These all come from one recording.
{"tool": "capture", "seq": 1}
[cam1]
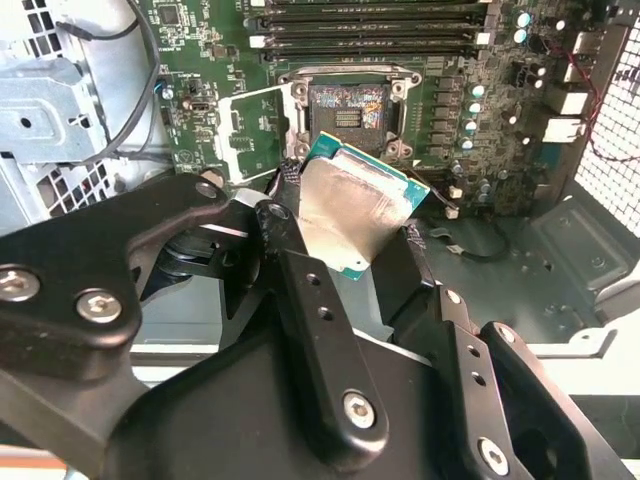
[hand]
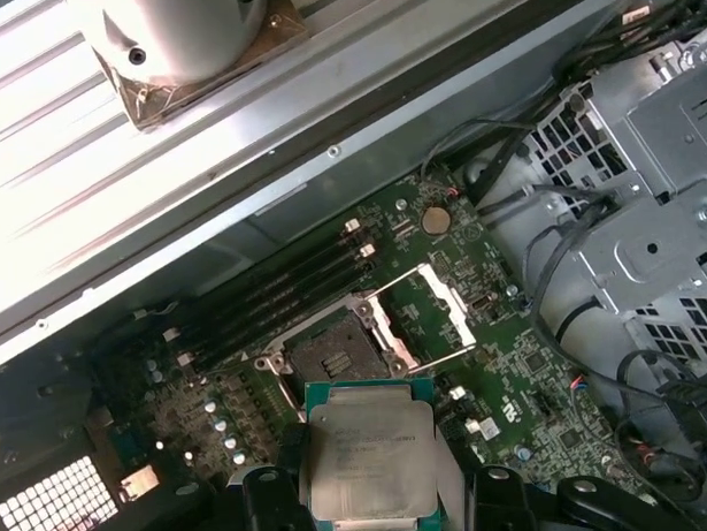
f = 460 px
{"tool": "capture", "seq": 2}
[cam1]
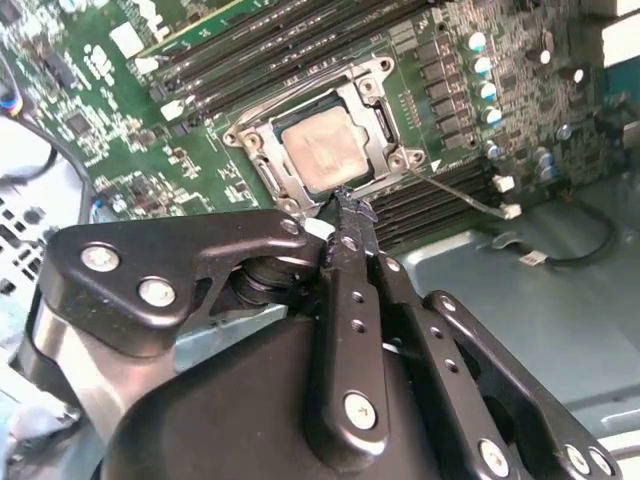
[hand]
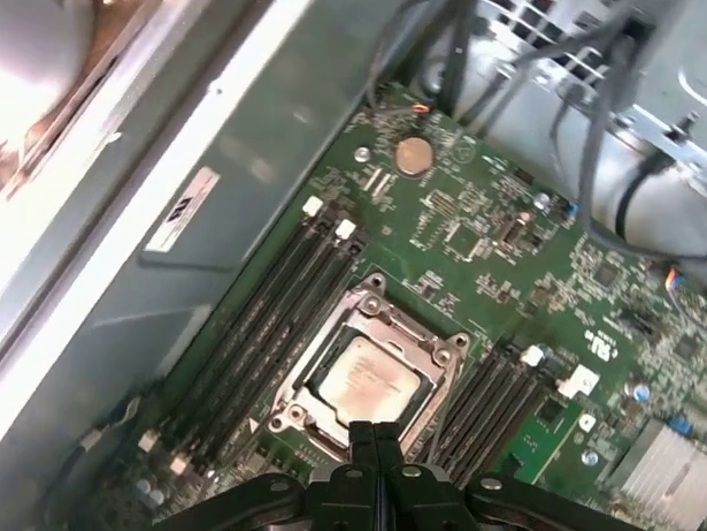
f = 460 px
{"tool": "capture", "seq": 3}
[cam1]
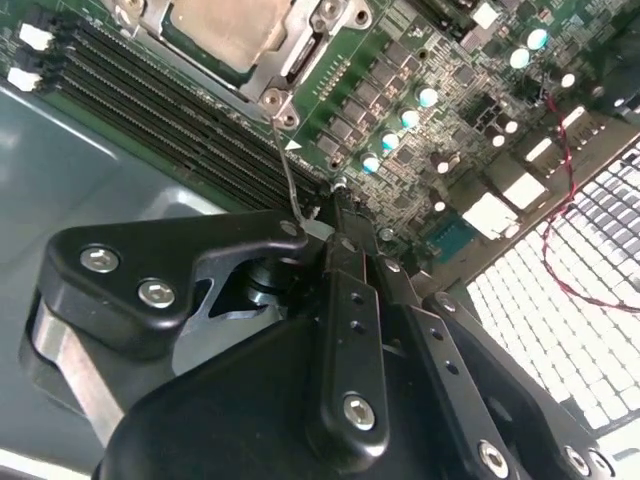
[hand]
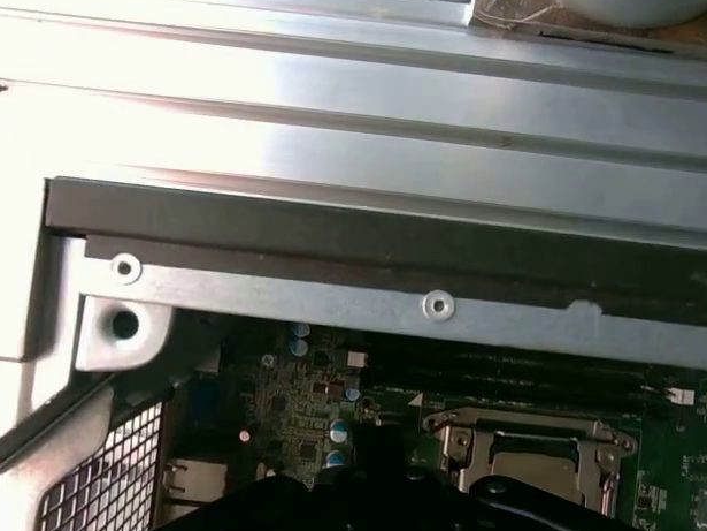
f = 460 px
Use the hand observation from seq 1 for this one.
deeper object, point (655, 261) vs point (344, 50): point (344, 50)
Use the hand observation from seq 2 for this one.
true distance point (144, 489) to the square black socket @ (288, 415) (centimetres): 9
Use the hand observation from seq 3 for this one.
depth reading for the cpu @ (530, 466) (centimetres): 21
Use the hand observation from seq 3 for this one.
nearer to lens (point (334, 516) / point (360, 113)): point (334, 516)
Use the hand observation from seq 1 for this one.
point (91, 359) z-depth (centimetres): 30
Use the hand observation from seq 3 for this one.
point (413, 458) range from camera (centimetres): 22
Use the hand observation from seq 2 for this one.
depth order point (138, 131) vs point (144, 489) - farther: point (144, 489)
